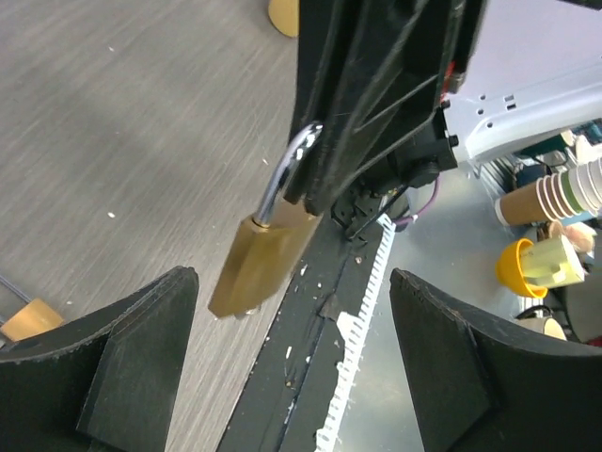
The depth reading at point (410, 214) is 23 inches.
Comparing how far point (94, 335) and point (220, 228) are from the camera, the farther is point (220, 228).
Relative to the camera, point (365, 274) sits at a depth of 19 inches.
